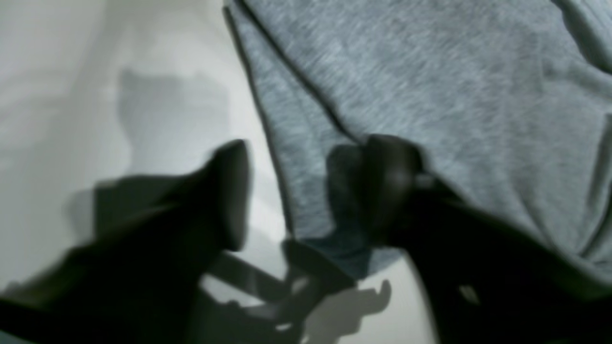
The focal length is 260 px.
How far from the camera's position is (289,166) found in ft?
0.371

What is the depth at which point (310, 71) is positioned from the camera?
12.1cm

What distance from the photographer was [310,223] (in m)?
0.114

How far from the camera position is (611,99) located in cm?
18.4

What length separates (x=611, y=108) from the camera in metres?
0.184

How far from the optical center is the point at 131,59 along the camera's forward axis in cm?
9.7

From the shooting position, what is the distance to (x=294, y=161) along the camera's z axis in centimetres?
11.4
